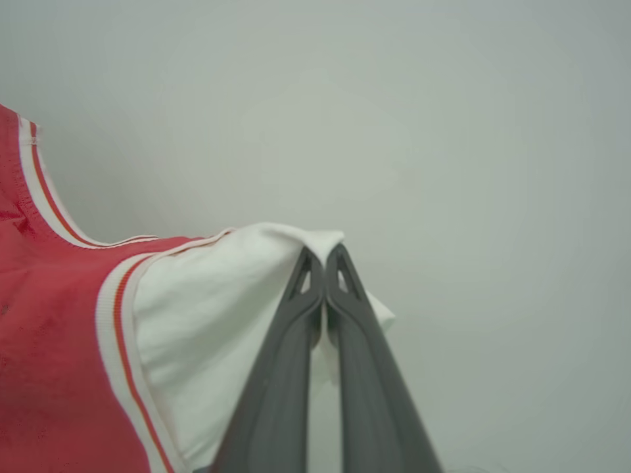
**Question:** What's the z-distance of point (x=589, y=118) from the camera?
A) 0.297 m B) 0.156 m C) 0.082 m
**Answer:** A

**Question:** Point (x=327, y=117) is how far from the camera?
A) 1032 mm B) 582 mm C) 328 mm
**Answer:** C

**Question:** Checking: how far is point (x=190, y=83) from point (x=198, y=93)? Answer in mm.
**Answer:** 12 mm.

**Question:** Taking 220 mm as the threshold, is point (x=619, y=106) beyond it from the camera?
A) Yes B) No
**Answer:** A

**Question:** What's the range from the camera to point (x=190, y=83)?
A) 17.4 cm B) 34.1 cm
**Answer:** B

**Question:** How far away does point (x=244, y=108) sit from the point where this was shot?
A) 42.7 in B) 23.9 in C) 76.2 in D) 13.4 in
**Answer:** D

